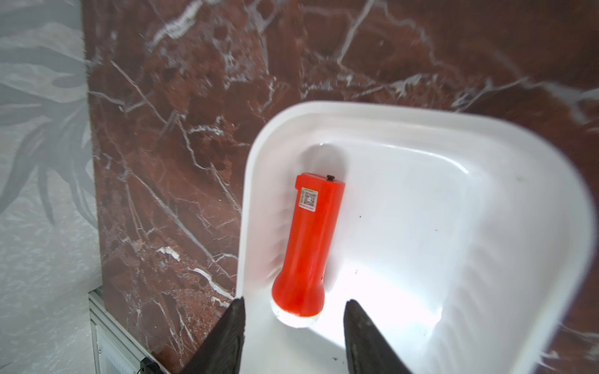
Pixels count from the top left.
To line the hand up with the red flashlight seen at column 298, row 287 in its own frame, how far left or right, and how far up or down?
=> right: 0.1 in and down: 2.3 in
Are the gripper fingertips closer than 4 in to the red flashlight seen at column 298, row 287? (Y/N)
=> Y
